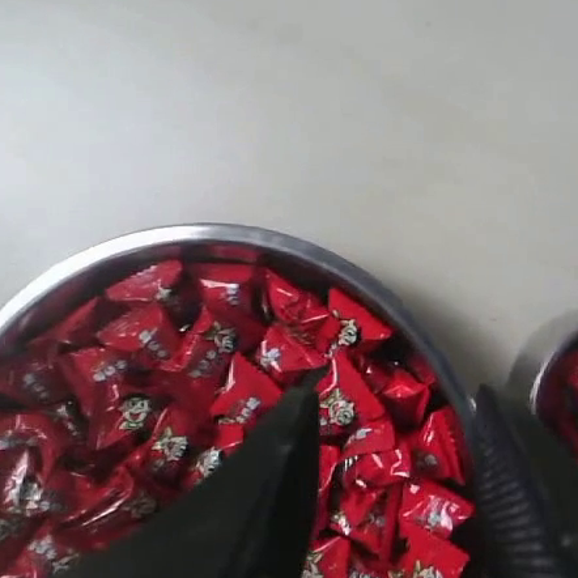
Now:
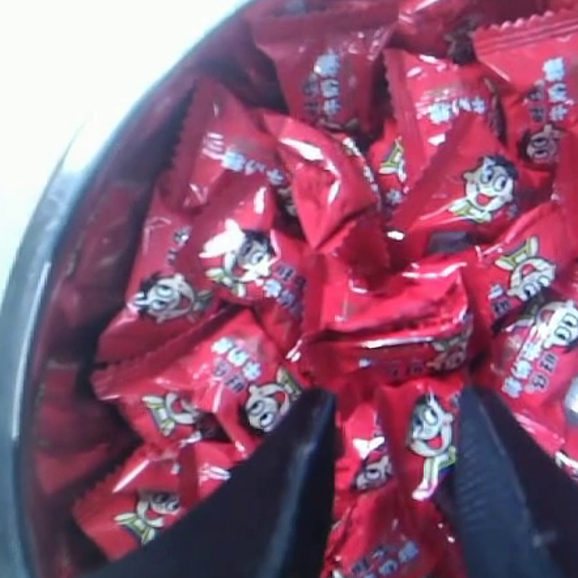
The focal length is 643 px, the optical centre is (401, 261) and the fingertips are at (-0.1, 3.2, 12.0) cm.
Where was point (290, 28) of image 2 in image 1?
out of view
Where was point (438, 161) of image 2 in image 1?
[104, 404]
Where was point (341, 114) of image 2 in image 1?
[51, 396]
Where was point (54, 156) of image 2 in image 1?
out of view
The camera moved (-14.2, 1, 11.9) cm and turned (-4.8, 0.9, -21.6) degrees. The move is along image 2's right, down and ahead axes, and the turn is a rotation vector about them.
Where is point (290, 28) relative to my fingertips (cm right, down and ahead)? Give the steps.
Same point in image 1: out of view, so can't triangulate
Depth by eye ≈ 13.9 cm
Right of the camera = (x − centre x) × depth / focal length = (290 − 401) × 13.9 / 643 = -2.4 cm
Down from the camera = (y − centre y) × depth / focal length = (28 − 261) × 13.9 / 643 = -5.0 cm
Offset = (right, down, depth) − fingertips = (-2.4, -5.0, 13.9) − (-0.1, 3.2, 12.0) = (-2.3, -8.2, 1.9) cm
Would closing now pinch that exact spot? no
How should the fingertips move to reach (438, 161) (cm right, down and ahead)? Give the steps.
Same point in image 1: (104, 404)
Lens distortion: small
With the camera's turn undone = (104, 404) rotated by (4.8, -0.9, 21.6) degrees = (72, 230)
Shift in x = 72 − 438 = -366 px
Pixels from centre = 72 − 401 = -329 px
Depth = (focal length × move right − pixels from centre × move ahead) / shift = (643 × (-14.2) − (-329) × 11.9) / (-366) = (-9130.6 − (-3915.1)) / (-366) = -5215.5 / (-366) = 14.2 cm
Right of the camera = (x − centre x) × depth / focal length = (438 − 401) × 14.2 / 643 = 0.8 cm
Down from the camera = (y − centre y) × depth / focal length = (161 − 261) × 14.2 / 643 = -2.2 cm
Offset = (right, down, depth) − fingertips = (0.8, -2.2, 14.2) − (-0.1, 3.2, 12.0) = (0.9, -5.4, 2.2) cm
Would closing now pinch that exact spot? no
